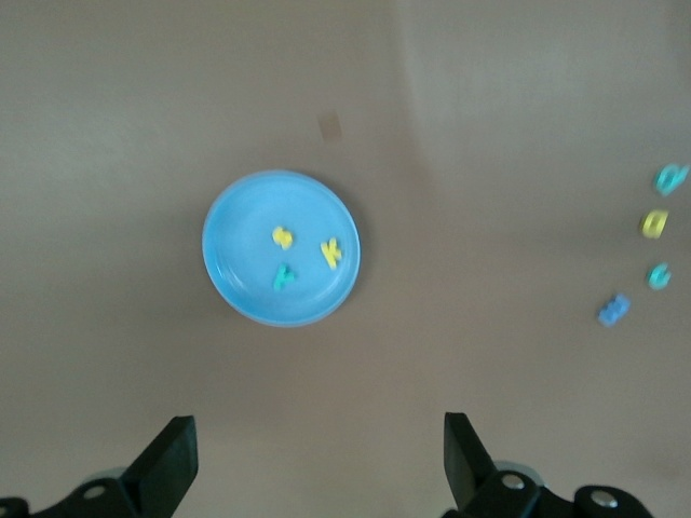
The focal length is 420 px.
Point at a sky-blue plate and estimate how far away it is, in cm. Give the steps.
Pixel: (232, 275)
Endpoints: (202, 248), (361, 248)
Span in the image = 361 - 202 = 159 px
Actual span ≈ 19.9 cm
Distance = focal length * actual span / span in the image = 420 * 19.9 / 159 = 52.6 cm
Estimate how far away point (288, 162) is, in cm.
51.6
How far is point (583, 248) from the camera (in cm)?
53.6
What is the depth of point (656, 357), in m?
0.58
